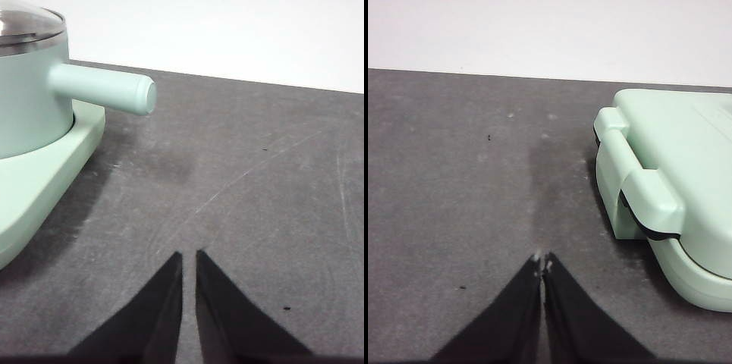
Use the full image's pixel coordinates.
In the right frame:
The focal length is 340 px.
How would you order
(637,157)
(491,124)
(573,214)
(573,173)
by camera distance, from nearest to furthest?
(637,157) < (573,214) < (573,173) < (491,124)

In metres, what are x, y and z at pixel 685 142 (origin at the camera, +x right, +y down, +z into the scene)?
(0.109, -0.032, 0.282)

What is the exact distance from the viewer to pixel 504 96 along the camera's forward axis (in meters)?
0.586

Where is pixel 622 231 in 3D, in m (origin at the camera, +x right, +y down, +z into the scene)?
(0.061, 0.042, 0.293)

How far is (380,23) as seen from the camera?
0.621 meters

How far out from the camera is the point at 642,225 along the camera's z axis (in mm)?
232

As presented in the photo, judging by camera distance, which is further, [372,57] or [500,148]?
[372,57]

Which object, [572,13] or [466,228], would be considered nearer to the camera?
[466,228]

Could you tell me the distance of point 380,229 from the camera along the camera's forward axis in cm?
29.1

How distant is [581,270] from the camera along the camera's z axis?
10.80 inches

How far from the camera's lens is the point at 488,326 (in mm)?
77

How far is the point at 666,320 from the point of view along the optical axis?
0.797 ft

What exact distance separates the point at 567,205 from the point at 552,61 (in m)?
0.434

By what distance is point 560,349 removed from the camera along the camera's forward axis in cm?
8.9

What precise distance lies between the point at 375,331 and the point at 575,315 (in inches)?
7.47

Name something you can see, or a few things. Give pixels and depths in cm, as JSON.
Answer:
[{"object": "griddle", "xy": [695, 183], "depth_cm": 23.2}]

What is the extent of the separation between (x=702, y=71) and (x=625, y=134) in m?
0.505

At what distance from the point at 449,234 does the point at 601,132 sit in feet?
0.560
